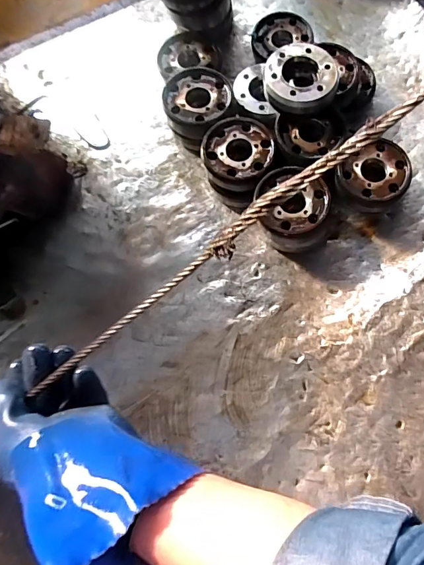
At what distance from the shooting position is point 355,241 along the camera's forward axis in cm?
63.9

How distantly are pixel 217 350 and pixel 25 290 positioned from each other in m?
0.322

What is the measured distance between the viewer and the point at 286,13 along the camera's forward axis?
2.292 ft

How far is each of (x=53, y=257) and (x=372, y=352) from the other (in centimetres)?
53.8

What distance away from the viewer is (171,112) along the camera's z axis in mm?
662

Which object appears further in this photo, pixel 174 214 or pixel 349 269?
pixel 174 214

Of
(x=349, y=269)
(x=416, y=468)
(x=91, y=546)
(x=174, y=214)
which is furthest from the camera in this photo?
(x=174, y=214)

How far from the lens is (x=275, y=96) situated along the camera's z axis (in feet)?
1.956

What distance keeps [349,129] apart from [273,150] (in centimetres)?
18.0

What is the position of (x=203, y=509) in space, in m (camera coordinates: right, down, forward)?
(0.001, 0.153, 0.285)

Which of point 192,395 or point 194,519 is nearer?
point 194,519

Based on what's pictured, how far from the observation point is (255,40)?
702 millimetres

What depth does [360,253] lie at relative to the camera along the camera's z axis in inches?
24.83

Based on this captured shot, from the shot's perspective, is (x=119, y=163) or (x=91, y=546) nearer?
(x=91, y=546)

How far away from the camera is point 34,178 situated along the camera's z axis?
26.84 inches

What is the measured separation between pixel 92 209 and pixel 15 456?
0.461m

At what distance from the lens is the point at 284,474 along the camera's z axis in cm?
55.9

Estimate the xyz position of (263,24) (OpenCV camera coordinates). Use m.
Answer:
(0.107, -0.494, 0.710)

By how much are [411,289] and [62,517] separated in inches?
20.69

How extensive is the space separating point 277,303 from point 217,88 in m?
0.382

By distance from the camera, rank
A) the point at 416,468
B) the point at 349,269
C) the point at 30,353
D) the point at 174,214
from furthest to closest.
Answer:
the point at 174,214 > the point at 349,269 > the point at 416,468 > the point at 30,353

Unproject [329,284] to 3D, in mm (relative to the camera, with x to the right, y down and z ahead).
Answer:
(206, 1, 628)

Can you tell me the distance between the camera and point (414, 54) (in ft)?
2.132
